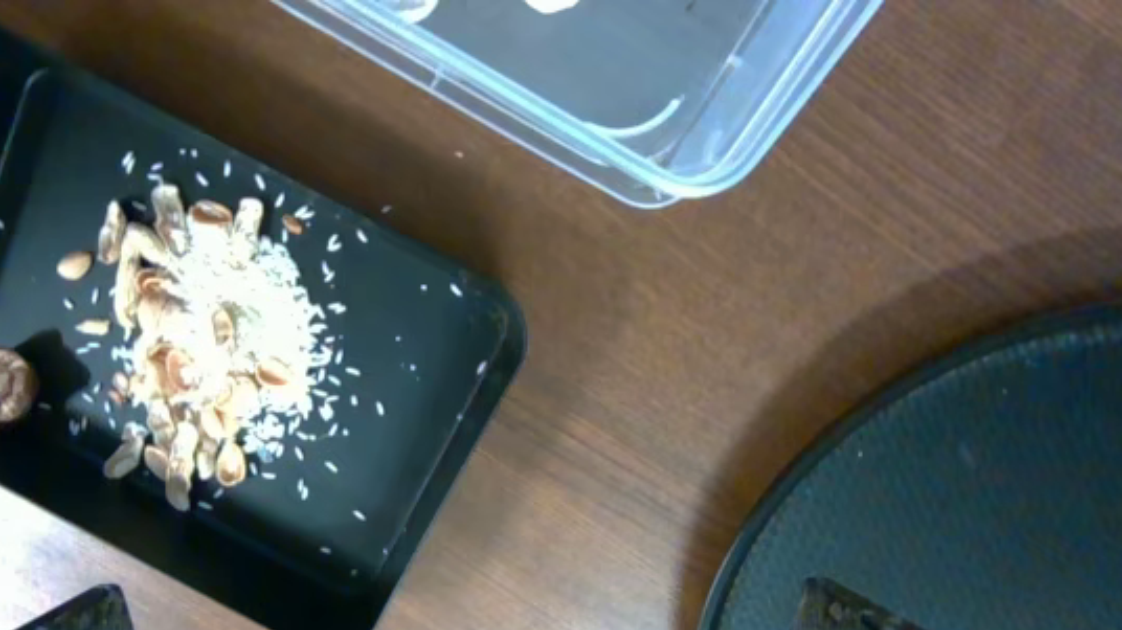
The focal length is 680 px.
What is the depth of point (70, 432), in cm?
34.0
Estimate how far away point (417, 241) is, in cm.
29.4
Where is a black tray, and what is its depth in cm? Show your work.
Location: (28, 128)
Opposite edges: (65, 515), (253, 160)
Size in the image = √((253 − 65)² + (515 − 160)²) = 402 px
Physical size ≈ 18.5 cm
Depth = focal length × physical size / size in the image = 680 × 18.5 / 402 = 31.3 cm
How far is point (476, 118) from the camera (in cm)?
29.2
